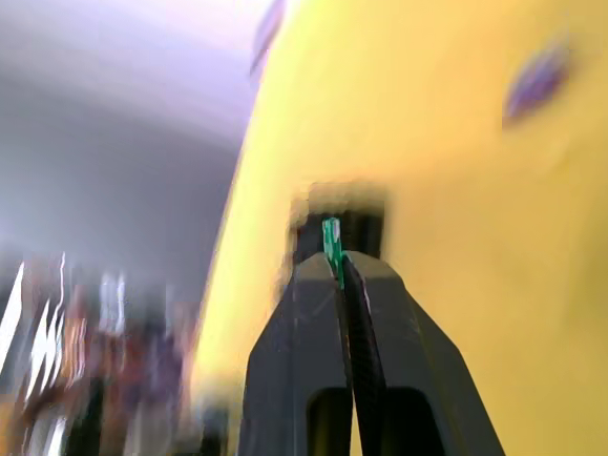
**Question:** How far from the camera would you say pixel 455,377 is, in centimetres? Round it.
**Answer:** 6cm.

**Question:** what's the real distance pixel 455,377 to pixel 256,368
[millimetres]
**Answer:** 30mm.

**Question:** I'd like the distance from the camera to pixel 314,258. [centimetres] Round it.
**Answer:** 10cm.

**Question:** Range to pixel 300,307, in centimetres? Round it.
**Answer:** 7cm.

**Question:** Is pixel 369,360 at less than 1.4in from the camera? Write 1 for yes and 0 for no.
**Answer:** 0

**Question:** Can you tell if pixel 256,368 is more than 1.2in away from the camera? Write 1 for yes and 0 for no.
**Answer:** 1

